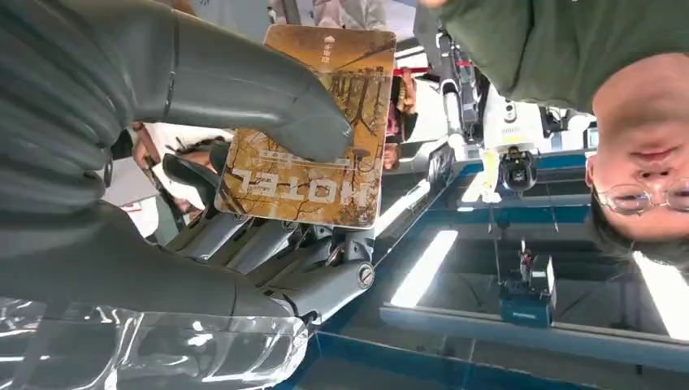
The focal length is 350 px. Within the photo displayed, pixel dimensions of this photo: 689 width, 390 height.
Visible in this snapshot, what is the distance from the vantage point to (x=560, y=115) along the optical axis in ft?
5.757

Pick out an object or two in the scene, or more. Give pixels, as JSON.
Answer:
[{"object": "brown card", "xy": [313, 175]}]

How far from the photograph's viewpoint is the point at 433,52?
3.698 metres

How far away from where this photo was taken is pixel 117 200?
1397 millimetres
